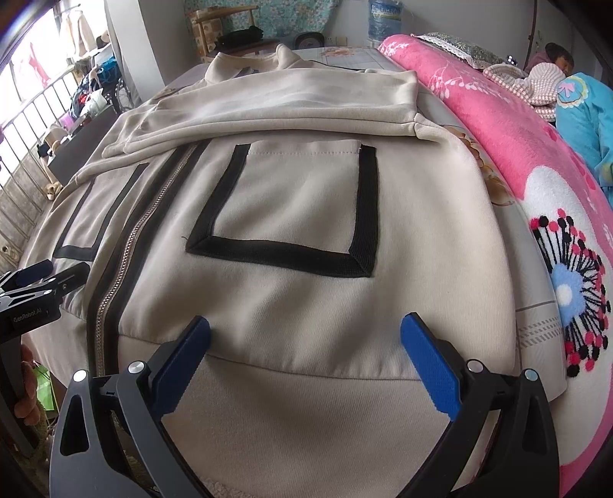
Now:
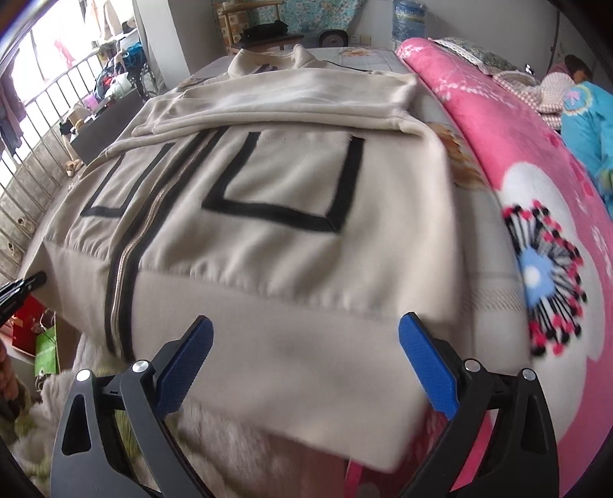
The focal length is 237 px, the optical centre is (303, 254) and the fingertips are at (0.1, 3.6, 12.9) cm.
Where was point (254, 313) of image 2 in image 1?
[280, 393]
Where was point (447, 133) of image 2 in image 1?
[463, 138]
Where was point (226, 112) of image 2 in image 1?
[206, 123]
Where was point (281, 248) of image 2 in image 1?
[301, 305]
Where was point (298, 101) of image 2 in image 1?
[291, 106]
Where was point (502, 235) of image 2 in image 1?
[537, 255]
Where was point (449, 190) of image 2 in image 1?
[489, 211]
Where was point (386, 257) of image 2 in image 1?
[430, 302]
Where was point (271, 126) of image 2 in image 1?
[262, 137]
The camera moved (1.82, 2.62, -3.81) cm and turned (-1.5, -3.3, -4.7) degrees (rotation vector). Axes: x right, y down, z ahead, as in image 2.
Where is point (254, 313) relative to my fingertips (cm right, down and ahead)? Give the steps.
Same point in image 1: (280, 393)
Lens distortion: too large to triangulate
Depth ≈ 13.8 cm
Right of the camera ≈ -3.0 cm
Down from the camera ≈ 3.6 cm
From the fingertips = (right, down, depth) - fingertips = (-3.0, 3.6, 13.8) - (0.1, 3.6, 12.9) = (-3.1, 0.0, 0.9) cm
Between the fingers? maybe
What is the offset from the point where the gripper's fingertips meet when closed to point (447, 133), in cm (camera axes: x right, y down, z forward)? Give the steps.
Same point in image 1: (463, 138)
Lens distortion: too large to triangulate
Depth ≈ 20.2 cm
Right of the camera ≈ 15.9 cm
Down from the camera ≈ -13.4 cm
From the fingertips = (right, down, depth) - fingertips = (15.9, -13.4, 20.2) - (0.1, 3.6, 12.9) = (15.8, -17.0, 7.3) cm
Between the fingers? no
